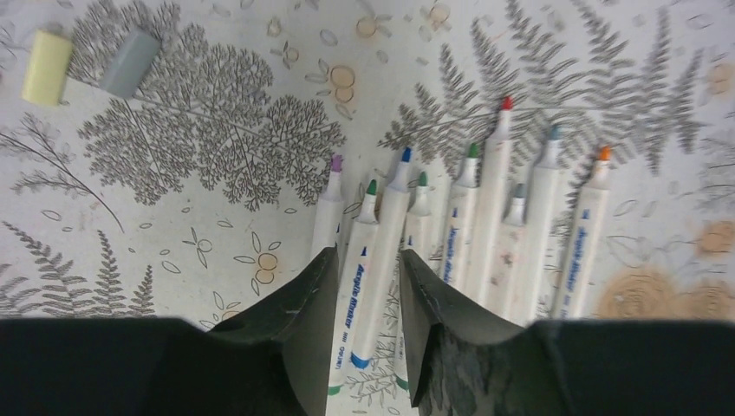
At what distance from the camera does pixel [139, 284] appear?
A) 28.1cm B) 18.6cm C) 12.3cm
B
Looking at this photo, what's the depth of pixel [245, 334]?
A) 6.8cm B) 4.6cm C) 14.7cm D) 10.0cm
A
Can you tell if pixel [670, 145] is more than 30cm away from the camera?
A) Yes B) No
B
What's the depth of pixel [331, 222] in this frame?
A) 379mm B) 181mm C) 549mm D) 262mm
B
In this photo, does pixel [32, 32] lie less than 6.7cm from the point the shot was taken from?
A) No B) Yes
A
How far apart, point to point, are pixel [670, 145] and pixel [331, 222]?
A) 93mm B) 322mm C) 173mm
C
